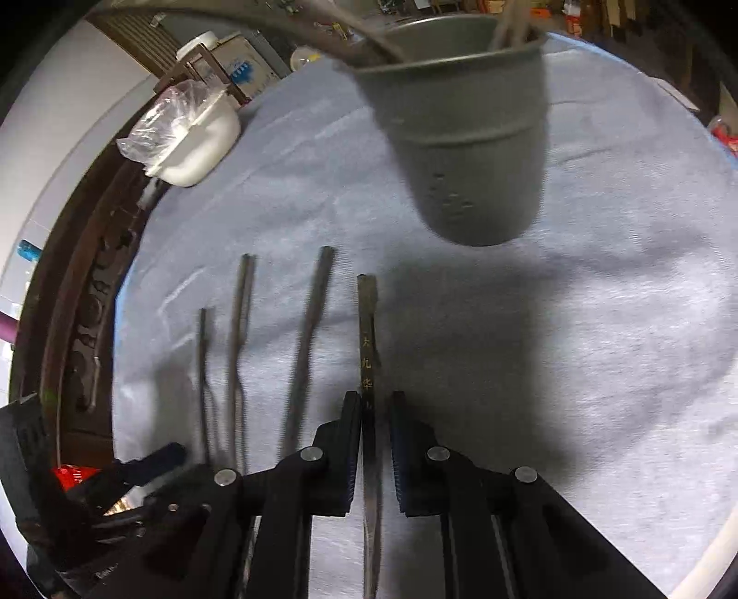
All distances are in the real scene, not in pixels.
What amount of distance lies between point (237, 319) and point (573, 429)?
0.203m

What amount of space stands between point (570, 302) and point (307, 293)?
13.9cm

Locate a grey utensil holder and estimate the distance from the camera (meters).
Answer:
[466,152], 0.077 meters

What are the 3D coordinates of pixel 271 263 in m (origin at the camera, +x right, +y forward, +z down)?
(-0.071, 0.185, -0.043)

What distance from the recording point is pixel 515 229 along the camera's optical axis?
4.51 inches

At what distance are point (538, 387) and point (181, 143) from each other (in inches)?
17.44

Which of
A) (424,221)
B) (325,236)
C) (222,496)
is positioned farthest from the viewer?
(325,236)

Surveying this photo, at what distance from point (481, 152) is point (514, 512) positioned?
0.349ft

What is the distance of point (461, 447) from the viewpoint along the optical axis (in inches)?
4.16

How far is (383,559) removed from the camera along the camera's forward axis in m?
0.098

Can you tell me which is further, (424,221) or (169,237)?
(169,237)

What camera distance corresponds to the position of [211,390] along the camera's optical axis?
171 millimetres

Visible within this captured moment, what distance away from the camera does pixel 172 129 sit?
23.5 centimetres

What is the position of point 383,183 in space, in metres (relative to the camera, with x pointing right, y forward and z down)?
(0.006, 0.169, -0.093)

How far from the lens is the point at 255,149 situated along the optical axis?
278 millimetres

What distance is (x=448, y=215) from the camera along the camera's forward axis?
4.66 inches

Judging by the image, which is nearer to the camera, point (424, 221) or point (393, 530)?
point (393, 530)

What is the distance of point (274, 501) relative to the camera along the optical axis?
5.8 centimetres
